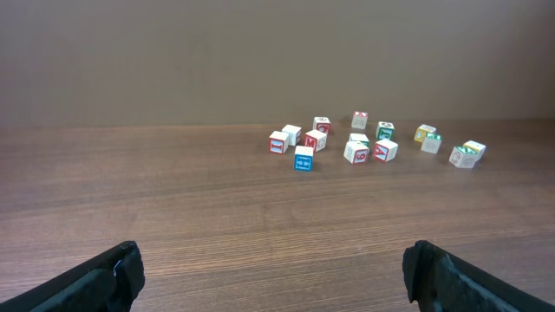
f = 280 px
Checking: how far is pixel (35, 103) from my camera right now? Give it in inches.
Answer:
Roughly 20.6 inches
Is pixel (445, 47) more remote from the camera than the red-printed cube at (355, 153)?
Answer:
Yes
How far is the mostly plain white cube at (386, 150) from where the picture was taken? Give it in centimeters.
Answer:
Roughly 50.6 centimeters
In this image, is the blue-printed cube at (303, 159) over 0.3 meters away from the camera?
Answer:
Yes
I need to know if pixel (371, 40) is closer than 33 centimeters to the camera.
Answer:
No
